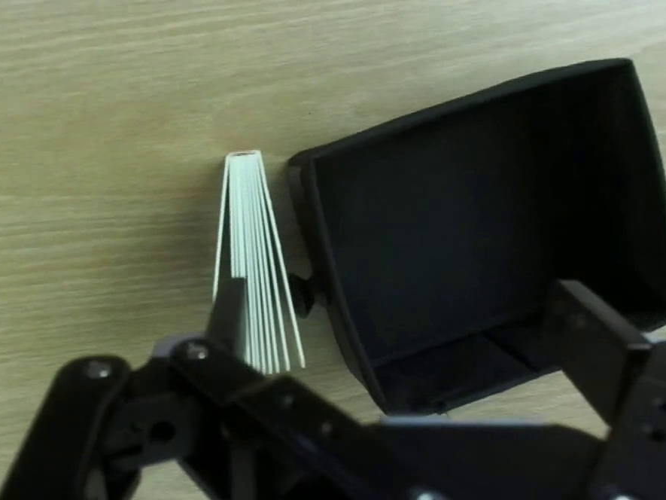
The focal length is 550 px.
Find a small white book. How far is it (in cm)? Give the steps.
Location: (247, 235)
Endpoints: (215, 271), (283, 256)
Size in the image = sqrt((283 - 215)^2 + (271 - 256)^2) = 70 px
True size: about 2.8 cm
Distance from the camera = focal length * true size / size in the image = 550 * 2.8 / 70 = 22.0 cm
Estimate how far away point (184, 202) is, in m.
0.305
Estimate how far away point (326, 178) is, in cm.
30.7
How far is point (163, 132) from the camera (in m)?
0.298
